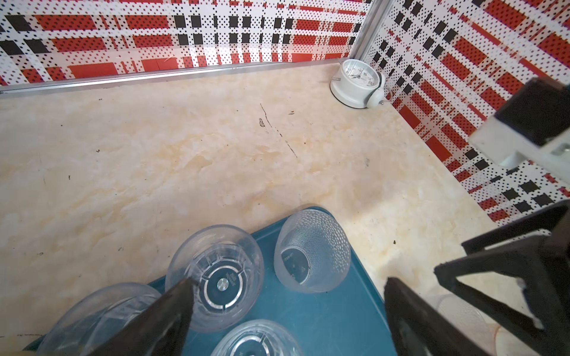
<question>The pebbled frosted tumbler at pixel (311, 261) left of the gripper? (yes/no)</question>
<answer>no</answer>
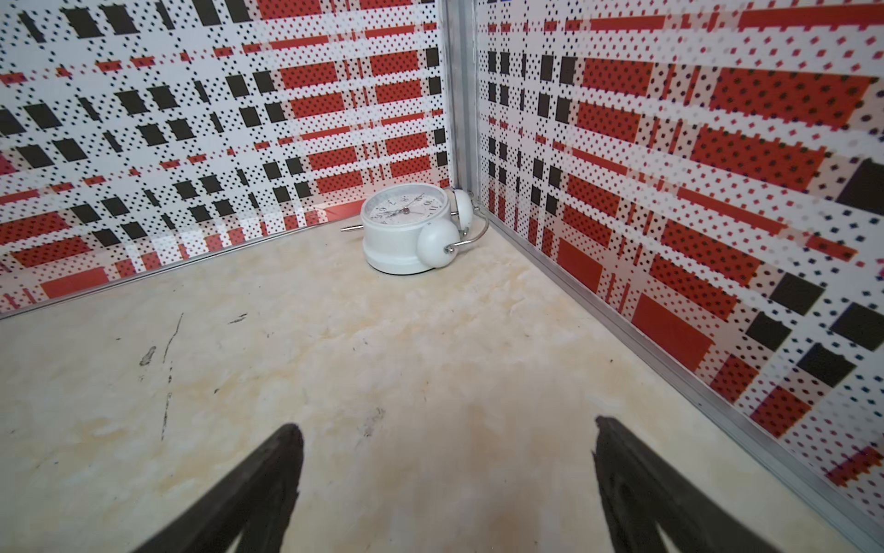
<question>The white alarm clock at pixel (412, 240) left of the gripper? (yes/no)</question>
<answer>yes</answer>
